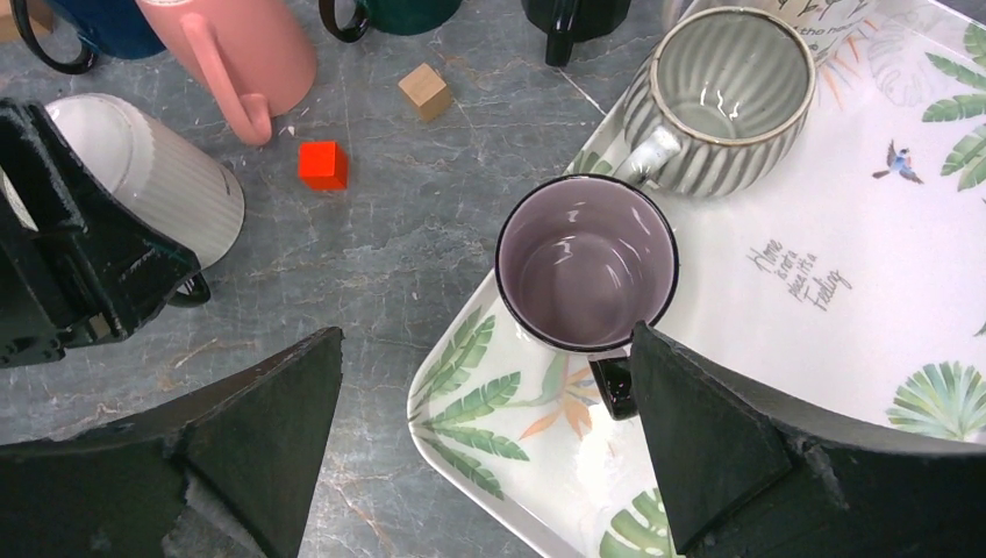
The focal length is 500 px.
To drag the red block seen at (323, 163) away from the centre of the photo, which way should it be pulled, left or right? left
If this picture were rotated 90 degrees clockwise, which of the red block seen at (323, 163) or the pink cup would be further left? the red block
